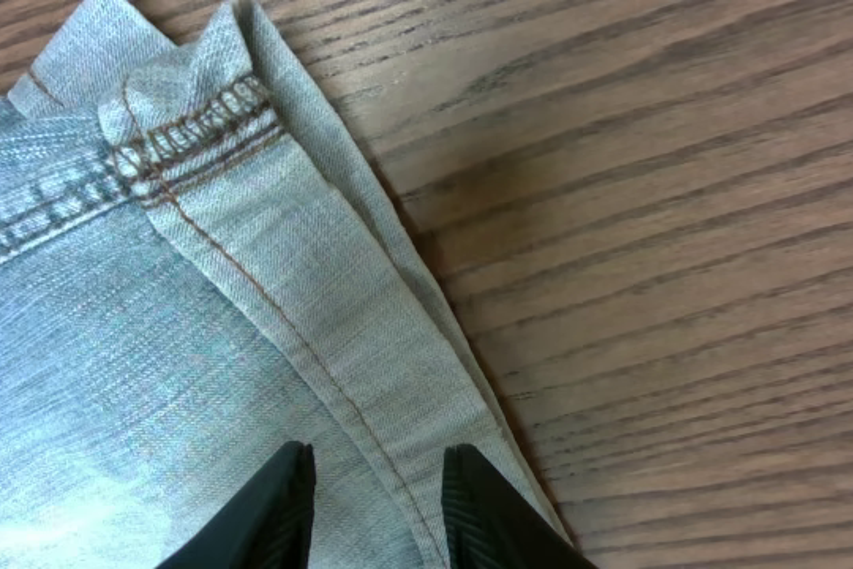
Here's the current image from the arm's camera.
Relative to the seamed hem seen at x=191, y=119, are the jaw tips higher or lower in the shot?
lower

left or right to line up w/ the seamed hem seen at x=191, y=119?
left

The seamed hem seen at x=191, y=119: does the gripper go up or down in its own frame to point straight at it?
up

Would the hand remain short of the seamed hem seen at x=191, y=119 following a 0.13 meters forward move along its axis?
no

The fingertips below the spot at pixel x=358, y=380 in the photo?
yes

